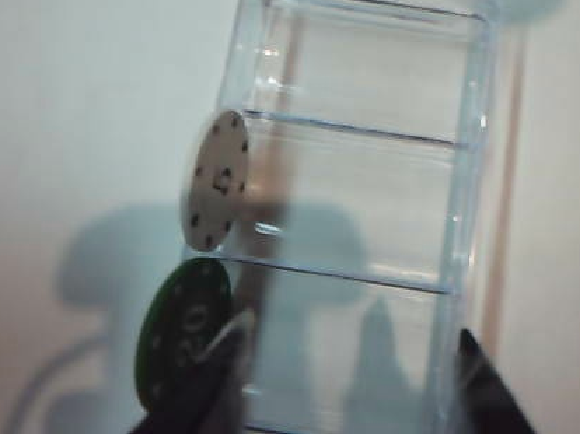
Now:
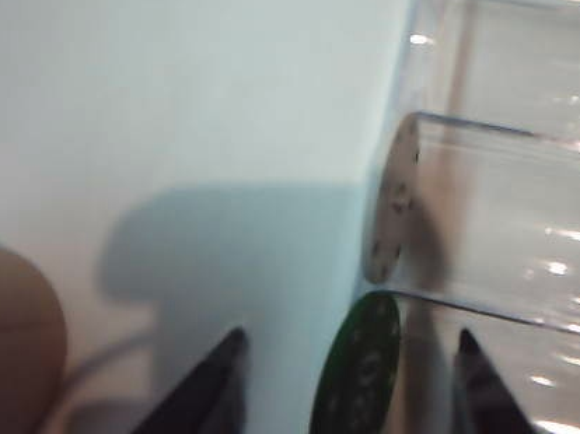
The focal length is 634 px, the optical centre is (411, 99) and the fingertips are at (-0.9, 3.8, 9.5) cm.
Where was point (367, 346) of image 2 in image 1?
[192, 300]
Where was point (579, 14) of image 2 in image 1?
[385, 27]
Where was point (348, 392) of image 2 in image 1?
[172, 335]
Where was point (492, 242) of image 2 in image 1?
[311, 216]
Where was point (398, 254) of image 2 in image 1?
[228, 227]
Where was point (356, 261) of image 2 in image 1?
[180, 232]
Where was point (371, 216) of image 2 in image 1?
[187, 192]
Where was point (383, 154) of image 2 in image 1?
[198, 143]
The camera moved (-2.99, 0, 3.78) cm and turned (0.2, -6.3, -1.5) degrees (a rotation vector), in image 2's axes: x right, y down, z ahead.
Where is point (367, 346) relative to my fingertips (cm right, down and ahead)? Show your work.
Match in image 1: (192, 300)
Lens distortion: small
Without the rotation = (192, 300) rotated by (-0.2, 6.3, 1.5) degrees = (262, 291)
Disparity in x = 262 − 367 = -105 px
Pixels from centre = 262 − 411 = -149 px
Depth = (focal length × move right − pixels from centre × move ahead) ÷ disparity = (634 × (-2.99) − (-149) × 3.78) ÷ (-105) = (-1895.66 − (-563.22)) ÷ (-105) = -1332.44 ÷ (-105) = 12.7 cm
Right of the camera = (x − centre x) × depth ÷ focal length = (367 − 411) × 12.7 ÷ 634 = -0.9 cm
Down from the camera = (y − centre y) × depth ÷ focal length = (346 − 99) × 12.7 ÷ 634 = 4.9 cm
Offset = (right, down, depth) − fingertips = (-0.9, 4.9, 12.7) − (-0.9, 3.8, 9.5) = (0.0, 1.1, 3.2) cm
Between the fingers? no
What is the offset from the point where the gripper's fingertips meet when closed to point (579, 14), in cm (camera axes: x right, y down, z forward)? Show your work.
Match in image 1: (385, 27)
Lens distortion: small
Without the rotation = (385, 27) rotated by (-0.2, 6.3, 1.5) degrees = (457, 29)
Disparity in x = 457 − 579 = -122 px
Pixels from centre = 457 − 411 = 46 px
Depth = (focal length × move right − pixels from centre × move ahead) ÷ disparity = (634 × (-2.99) − 46 × 3.78) ÷ (-122) = (-1895.66 − 173.88) ÷ (-122) = -2069.54 ÷ (-122) = 17.0 cm
Right of the camera = (x − centre x) × depth ÷ focal length = (579 − 411) × 17.0 ÷ 634 = 4.5 cm
Down from the camera = (y − centre y) × depth ÷ focal length = (14 − 99) × 17.0 ÷ 634 = -2.3 cm
Offset = (right, down, depth) − fingertips = (4.5, -2.3, 17.0) − (-0.9, 3.8, 9.5) = (5.4, -6.1, 7.5) cm
Between the fingers? no
